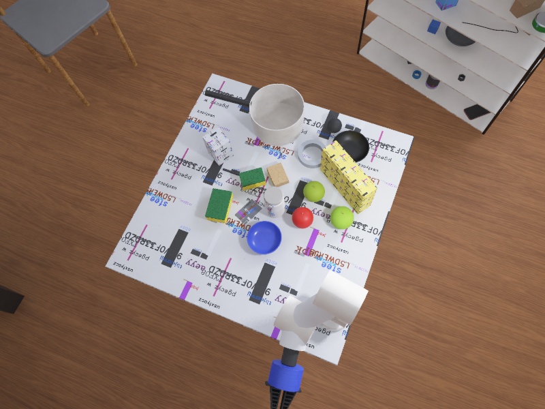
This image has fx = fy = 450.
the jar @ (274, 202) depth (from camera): 1.46 m
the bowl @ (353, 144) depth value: 1.66 m
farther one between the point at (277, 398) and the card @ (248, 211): The card @ (248, 211)
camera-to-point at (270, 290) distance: 1.48 m
